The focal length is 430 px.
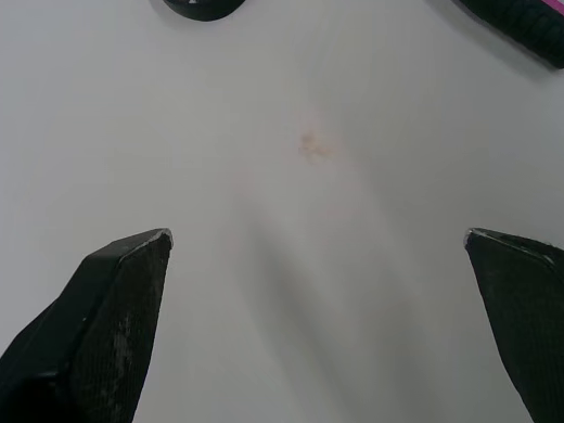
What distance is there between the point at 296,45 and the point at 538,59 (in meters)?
0.08

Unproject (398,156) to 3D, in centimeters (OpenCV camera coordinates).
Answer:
(4.0, -1.9, 14.7)

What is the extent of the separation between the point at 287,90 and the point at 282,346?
0.303 feet

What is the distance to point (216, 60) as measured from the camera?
164mm

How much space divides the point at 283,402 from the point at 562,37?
0.483 feet

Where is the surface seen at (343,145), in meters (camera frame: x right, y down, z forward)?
(0.022, -0.023, 0.152)

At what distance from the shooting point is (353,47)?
15.3cm

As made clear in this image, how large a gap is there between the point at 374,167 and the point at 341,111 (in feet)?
0.08

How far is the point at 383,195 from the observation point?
0.483 ft

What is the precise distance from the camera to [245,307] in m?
0.15

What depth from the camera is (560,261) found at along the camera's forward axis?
71mm

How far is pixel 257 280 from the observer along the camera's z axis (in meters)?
0.15

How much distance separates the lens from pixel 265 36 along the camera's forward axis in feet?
0.53

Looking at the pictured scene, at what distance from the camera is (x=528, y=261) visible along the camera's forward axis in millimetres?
76

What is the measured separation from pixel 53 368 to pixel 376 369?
0.11 meters

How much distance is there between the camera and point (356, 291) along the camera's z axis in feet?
0.48

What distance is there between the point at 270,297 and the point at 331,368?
0.03 m

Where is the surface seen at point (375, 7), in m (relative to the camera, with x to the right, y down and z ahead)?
(0.034, -0.074, 0.152)
